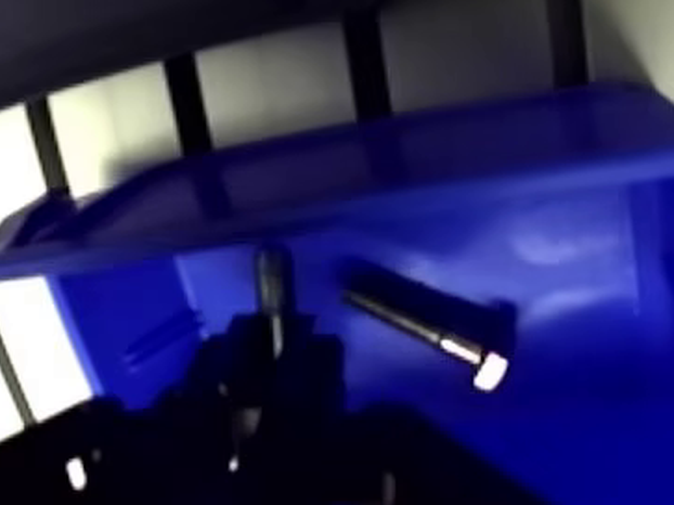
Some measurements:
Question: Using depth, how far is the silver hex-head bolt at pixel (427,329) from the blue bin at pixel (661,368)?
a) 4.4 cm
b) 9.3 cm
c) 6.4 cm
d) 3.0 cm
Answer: c) 6.4 cm

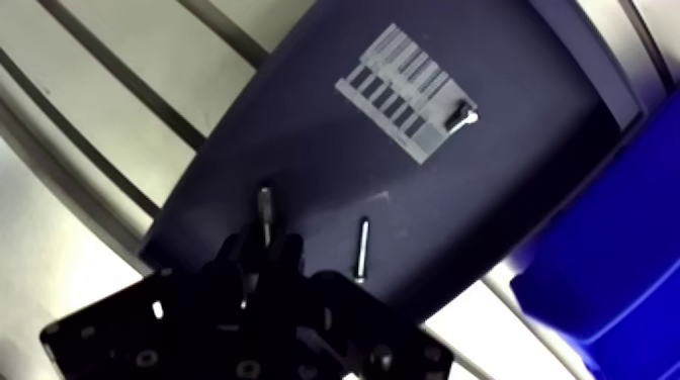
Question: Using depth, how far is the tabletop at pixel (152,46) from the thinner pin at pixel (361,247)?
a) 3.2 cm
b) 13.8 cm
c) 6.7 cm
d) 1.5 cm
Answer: b) 13.8 cm

